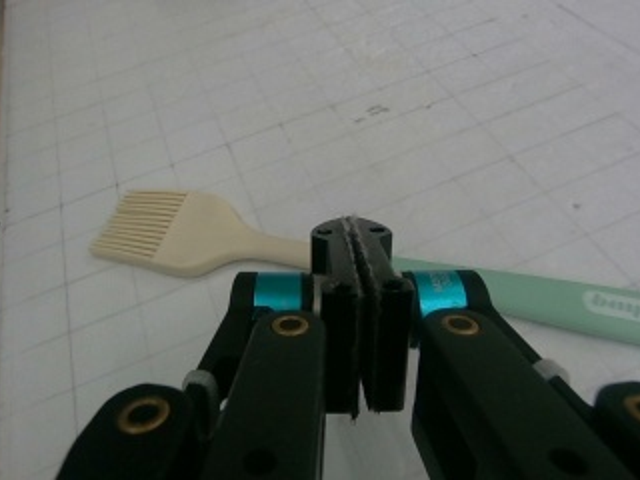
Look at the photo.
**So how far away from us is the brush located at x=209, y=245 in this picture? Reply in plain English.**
About 5.9 in from the camera.

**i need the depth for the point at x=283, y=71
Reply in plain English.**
Maybe 8.0 in.

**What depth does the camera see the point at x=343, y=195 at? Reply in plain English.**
That's 6.3 in.

